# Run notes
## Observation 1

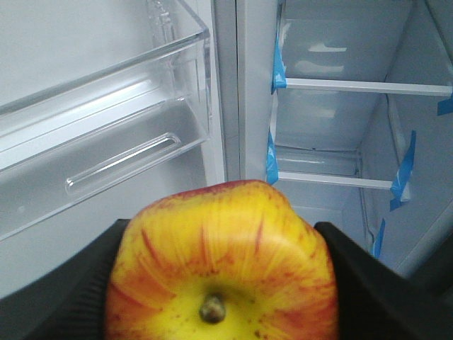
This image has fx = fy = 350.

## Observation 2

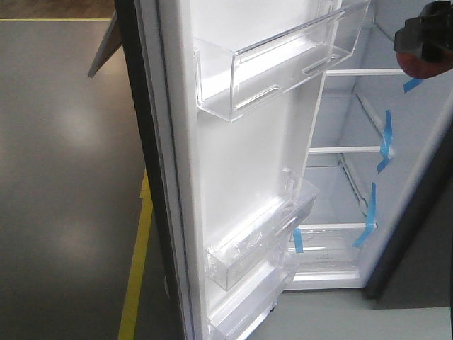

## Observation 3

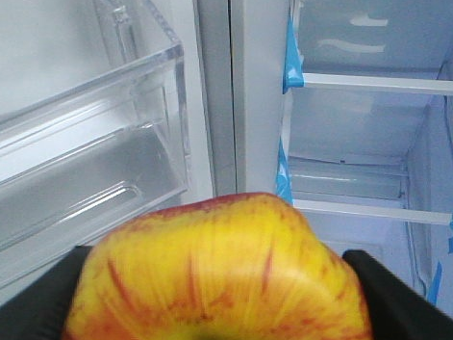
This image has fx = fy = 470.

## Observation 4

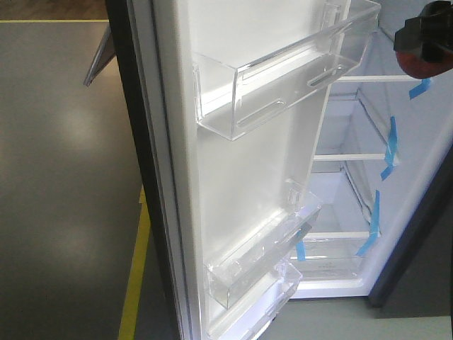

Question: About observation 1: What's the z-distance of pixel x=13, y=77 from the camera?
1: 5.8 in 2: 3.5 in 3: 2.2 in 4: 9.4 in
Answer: 4

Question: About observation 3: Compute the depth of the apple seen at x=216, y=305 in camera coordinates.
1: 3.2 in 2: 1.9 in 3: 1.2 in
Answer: 1

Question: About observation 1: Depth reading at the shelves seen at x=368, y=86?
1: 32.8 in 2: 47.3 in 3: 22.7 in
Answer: 3

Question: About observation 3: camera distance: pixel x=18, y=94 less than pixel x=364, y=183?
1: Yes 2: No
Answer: 1

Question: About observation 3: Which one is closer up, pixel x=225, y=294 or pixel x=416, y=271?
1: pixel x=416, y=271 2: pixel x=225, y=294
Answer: 2

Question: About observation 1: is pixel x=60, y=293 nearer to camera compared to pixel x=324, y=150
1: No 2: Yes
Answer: 2

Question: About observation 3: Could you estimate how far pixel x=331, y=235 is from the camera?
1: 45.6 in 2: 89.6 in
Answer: 1

